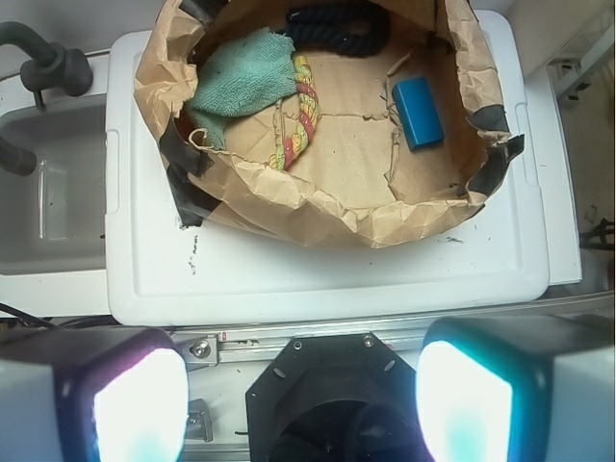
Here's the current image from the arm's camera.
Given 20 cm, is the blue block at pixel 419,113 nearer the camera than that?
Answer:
nope
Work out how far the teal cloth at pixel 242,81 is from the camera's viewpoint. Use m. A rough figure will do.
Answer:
0.28 m
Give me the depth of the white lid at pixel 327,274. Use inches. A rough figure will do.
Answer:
11 in
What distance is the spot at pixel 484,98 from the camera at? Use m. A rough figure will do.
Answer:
0.20 m
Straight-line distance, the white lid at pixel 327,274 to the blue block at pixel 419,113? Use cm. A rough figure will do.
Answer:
17 cm
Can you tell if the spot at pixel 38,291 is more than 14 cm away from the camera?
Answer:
yep
